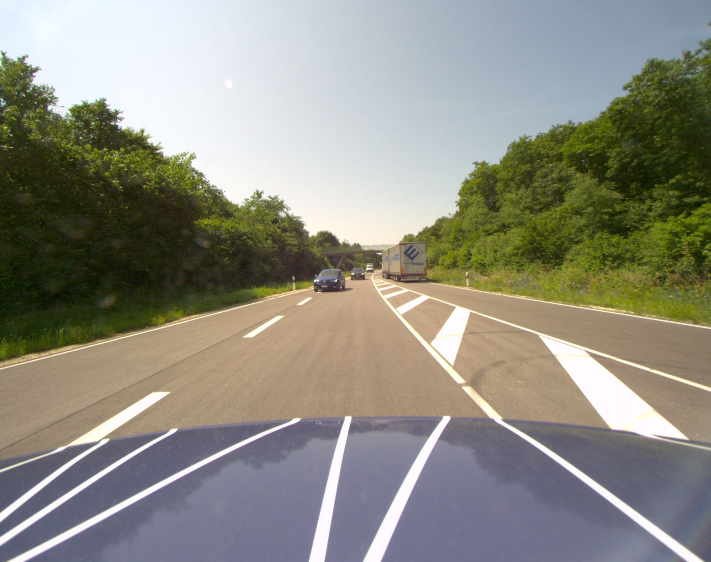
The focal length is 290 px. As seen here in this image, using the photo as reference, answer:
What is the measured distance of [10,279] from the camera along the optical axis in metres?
9.26

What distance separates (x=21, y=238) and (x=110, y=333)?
15.6 ft

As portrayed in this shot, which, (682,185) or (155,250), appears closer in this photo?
(155,250)

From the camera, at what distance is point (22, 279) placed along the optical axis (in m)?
9.56

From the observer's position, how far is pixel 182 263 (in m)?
16.8

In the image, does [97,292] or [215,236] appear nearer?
[97,292]

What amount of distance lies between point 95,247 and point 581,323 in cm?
1723

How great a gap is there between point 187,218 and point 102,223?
12.3 ft

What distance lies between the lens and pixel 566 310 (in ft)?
33.9

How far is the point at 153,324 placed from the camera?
9.48 metres

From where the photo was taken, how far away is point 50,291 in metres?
10.0

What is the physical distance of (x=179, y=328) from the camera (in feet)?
30.1

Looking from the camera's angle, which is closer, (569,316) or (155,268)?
(569,316)

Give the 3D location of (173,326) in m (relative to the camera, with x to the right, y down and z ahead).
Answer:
(-6.17, 1.54, 9.77)

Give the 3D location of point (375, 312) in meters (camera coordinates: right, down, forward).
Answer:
(0.74, 1.16, 11.07)

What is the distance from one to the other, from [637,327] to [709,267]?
302 inches

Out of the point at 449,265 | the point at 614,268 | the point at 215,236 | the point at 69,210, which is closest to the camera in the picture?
the point at 69,210

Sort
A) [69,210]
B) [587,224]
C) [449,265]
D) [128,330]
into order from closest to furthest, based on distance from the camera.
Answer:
[128,330] < [69,210] < [587,224] < [449,265]

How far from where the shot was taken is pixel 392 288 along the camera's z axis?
22.1 m

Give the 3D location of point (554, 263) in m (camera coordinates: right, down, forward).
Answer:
(13.80, -1.26, 20.48)

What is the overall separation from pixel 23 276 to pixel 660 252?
82.3 feet

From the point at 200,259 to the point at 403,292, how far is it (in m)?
13.1

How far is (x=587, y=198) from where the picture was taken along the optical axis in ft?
70.7
